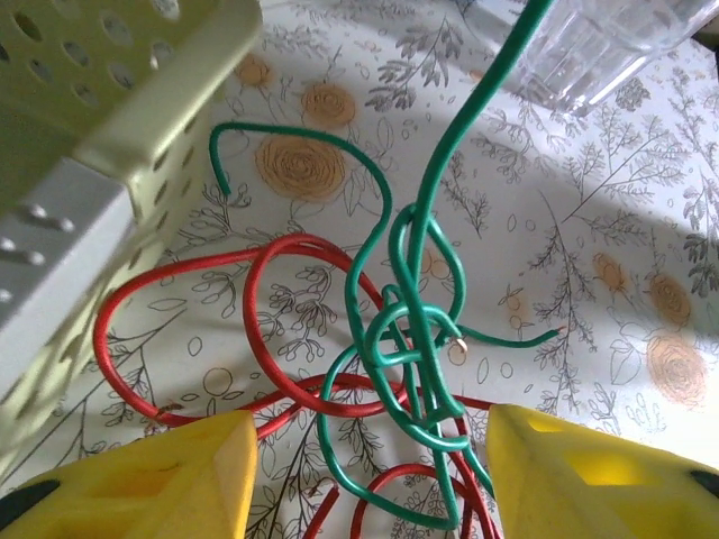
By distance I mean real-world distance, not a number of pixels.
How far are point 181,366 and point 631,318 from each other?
0.203 m

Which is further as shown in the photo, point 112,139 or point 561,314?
point 561,314

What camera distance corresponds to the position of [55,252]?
6.2 cm

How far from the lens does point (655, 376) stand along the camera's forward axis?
20.1 cm

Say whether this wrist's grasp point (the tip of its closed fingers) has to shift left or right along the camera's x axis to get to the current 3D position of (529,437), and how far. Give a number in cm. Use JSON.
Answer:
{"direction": "right", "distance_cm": 2.7}

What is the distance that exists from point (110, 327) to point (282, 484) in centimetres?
7.3

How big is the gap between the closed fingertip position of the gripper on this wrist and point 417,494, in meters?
0.067

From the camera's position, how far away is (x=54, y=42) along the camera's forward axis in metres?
0.131

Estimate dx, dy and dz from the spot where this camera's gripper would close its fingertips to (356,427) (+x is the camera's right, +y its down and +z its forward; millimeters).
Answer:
(-4, 19, 54)

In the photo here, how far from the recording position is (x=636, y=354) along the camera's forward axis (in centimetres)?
20.3

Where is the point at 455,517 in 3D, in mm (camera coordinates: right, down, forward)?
(29, 77, 135)

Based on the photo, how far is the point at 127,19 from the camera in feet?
0.380

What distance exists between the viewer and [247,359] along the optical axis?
14.6 cm

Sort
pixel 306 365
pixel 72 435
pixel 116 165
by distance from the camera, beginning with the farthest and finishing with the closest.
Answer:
pixel 306 365 → pixel 72 435 → pixel 116 165

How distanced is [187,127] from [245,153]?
2.64 inches

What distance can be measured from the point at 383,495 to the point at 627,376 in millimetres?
127

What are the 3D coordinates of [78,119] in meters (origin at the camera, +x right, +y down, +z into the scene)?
(-0.101, -0.053, 0.153)

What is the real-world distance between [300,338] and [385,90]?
0.467 feet

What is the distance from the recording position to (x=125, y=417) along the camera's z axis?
0.127 metres

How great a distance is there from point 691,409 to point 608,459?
174mm

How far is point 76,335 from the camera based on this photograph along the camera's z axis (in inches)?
4.33

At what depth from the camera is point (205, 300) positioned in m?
0.150

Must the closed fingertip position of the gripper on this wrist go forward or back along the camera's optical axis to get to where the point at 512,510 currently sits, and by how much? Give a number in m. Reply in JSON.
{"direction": "back", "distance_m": 0.020}

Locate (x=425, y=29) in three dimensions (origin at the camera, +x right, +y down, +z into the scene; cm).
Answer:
(3.7, -14.5, 26.2)

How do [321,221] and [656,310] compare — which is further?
[656,310]

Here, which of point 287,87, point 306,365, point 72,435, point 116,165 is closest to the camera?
point 116,165
